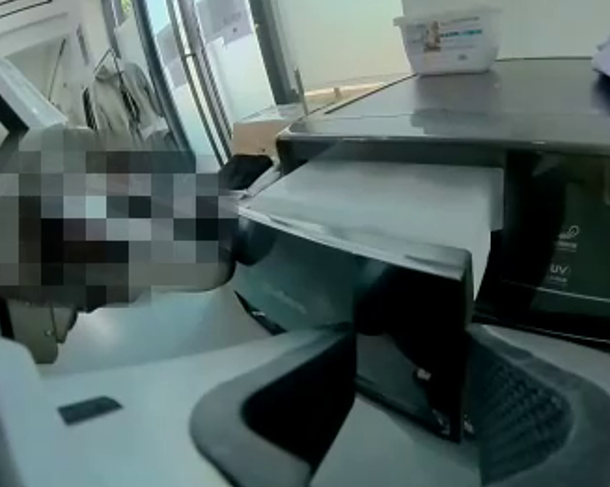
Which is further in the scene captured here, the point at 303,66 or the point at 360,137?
the point at 303,66

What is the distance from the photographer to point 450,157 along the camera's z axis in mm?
134

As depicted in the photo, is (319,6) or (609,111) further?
(319,6)

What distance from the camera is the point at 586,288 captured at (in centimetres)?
10.7

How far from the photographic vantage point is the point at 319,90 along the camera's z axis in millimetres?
1437

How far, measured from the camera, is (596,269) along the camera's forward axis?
0.322 ft

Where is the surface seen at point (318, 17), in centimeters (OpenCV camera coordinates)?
(-1.7, -111.3, 116.8)

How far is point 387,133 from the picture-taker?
0.530 ft

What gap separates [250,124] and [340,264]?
135.8 centimetres

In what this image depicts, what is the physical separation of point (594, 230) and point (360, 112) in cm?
20.9

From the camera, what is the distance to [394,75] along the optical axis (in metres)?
1.097

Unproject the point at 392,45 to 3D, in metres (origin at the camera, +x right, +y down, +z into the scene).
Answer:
(0.333, -0.874, 1.010)

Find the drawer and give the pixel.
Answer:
[377,211]

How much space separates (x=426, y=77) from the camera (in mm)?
331

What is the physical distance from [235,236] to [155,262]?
44mm

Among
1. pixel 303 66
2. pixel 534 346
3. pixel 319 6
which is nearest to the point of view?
pixel 534 346

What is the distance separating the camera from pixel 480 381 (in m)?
0.088

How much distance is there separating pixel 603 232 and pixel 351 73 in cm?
143.5
